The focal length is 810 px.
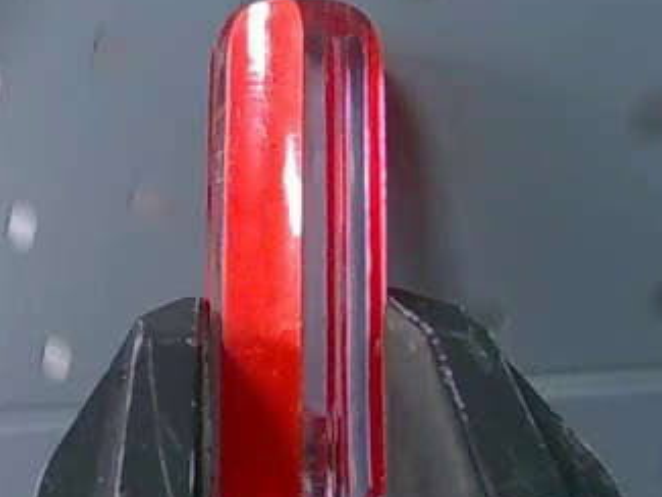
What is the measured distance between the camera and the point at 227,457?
89 mm

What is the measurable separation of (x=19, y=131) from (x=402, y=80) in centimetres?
6.2

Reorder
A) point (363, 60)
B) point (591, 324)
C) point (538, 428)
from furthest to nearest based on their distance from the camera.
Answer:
point (591, 324)
point (363, 60)
point (538, 428)

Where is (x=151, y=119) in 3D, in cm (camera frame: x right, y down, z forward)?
(-2.8, -2.0, 12.2)

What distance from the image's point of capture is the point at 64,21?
122 millimetres

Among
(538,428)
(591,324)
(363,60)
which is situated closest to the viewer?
(538,428)

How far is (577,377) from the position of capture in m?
0.119

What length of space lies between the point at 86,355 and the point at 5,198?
30 mm

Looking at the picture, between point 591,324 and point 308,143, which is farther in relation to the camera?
point 591,324

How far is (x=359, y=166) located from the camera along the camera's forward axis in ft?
0.311

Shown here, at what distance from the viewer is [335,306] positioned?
0.091 m

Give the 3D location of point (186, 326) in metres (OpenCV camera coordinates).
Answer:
(-0.016, 0.009, 0.089)

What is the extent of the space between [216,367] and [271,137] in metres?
0.027

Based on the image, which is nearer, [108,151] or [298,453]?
[298,453]

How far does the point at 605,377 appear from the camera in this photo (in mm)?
118

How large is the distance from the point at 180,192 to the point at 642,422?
0.075 m

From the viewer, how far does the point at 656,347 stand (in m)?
0.117

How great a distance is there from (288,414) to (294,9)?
0.047 metres

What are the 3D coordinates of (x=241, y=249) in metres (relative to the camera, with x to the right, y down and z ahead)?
(-0.011, 0.000, 0.092)

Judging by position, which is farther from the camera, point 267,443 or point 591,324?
point 591,324

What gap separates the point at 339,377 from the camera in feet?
0.297

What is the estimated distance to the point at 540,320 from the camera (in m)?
0.118

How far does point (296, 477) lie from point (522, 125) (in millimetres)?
57
